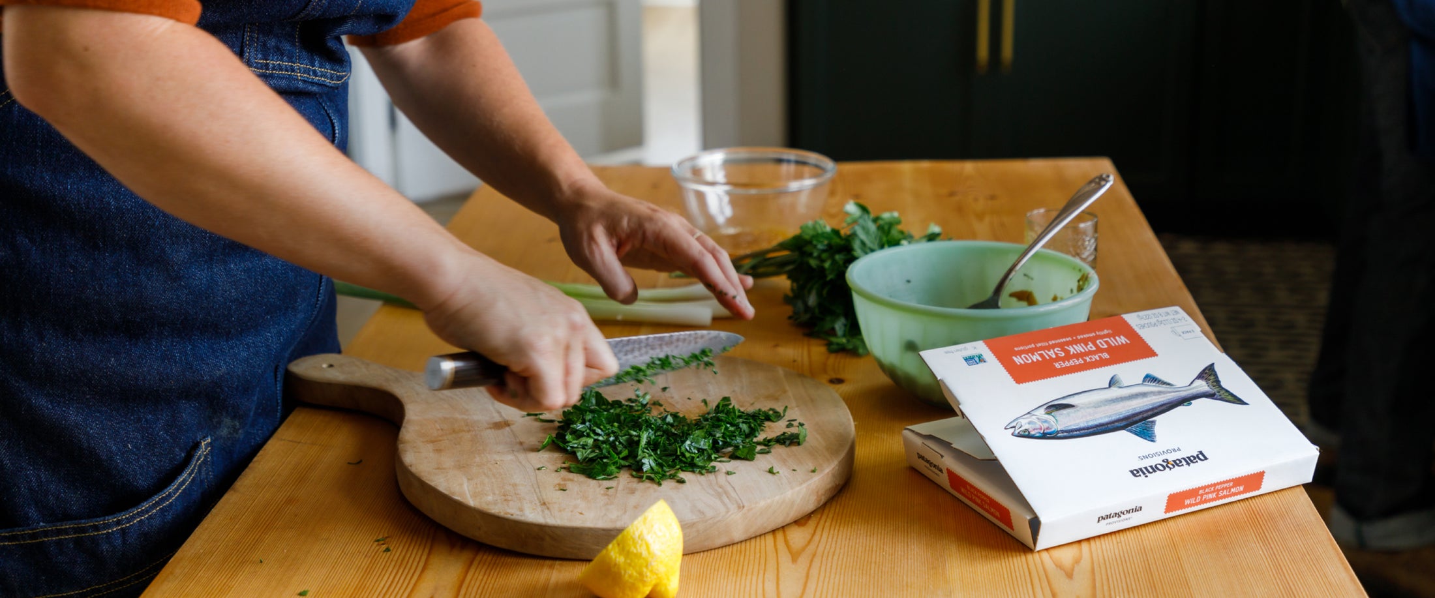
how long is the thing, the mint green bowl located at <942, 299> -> 0.2m.
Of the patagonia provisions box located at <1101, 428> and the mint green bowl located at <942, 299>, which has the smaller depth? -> The patagonia provisions box.
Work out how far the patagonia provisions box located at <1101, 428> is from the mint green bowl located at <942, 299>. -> 0.3m.
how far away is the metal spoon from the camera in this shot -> 1.2m.
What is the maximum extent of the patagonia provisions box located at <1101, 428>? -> 0.3m.
